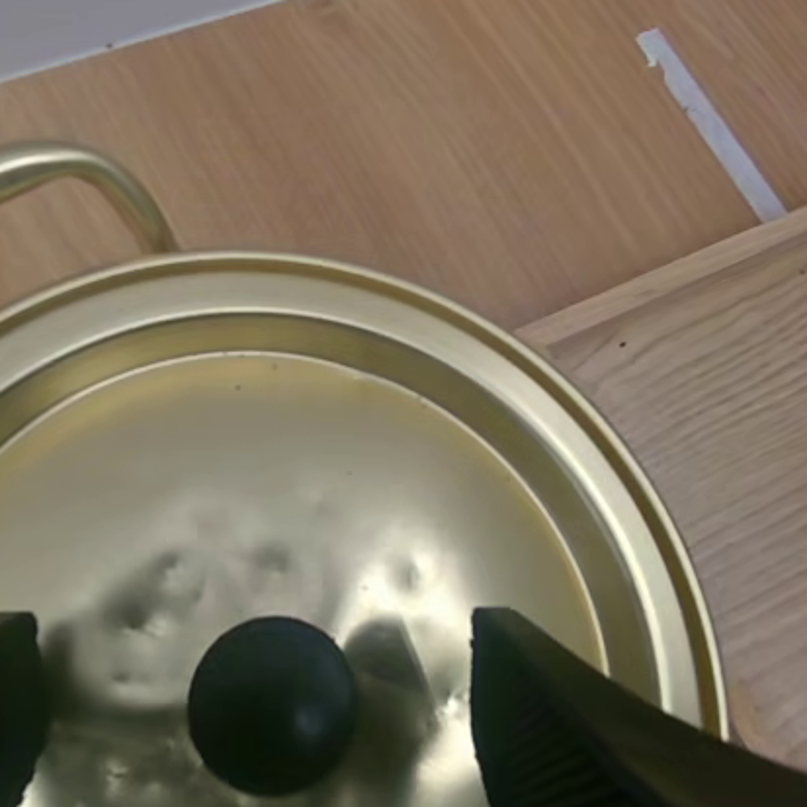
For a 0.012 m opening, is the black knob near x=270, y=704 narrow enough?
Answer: No.
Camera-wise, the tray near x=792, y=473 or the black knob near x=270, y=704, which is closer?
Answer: Of the tray near x=792, y=473 and the black knob near x=270, y=704, the one in front from the camera's view is the black knob.
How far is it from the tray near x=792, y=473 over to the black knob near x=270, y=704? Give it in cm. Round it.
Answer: Going straight from the tray near x=792, y=473 to the black knob near x=270, y=704 covers 20 cm.
